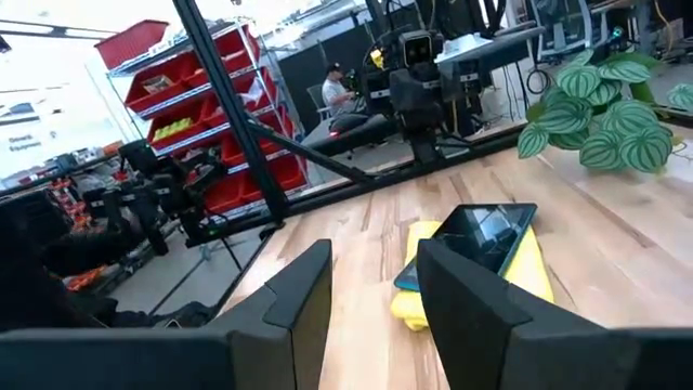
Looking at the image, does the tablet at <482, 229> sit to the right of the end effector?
yes
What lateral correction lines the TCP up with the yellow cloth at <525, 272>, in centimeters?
right by 16.6 cm
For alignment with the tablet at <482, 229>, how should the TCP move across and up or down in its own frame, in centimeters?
right by 15.7 cm; down by 13.5 cm
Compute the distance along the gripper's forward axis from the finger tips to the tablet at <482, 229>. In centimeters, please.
29.8 cm
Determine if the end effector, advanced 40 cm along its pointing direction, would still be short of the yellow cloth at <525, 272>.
no
